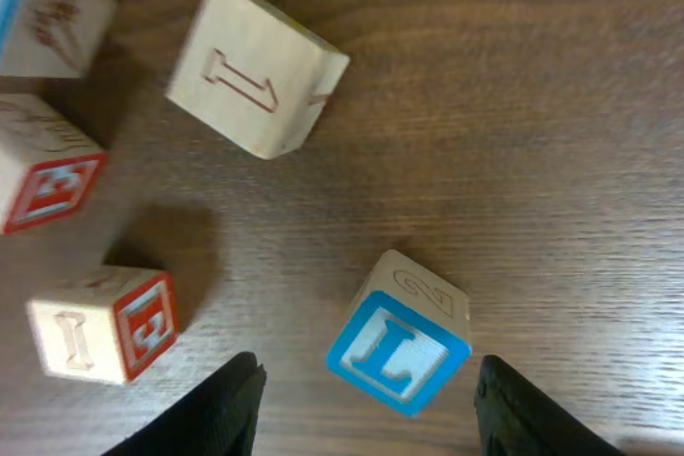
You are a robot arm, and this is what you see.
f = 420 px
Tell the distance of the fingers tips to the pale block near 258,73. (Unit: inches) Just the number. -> 2.9
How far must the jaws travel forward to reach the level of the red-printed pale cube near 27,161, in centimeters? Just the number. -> 4.3
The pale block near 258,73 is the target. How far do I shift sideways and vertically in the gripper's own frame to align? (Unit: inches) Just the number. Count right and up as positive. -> [-1.0, 2.4]
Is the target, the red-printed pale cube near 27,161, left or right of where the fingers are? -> left
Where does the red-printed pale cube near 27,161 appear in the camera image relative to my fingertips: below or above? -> above
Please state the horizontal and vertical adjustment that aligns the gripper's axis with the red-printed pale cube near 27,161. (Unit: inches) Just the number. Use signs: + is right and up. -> [-3.8, 1.5]
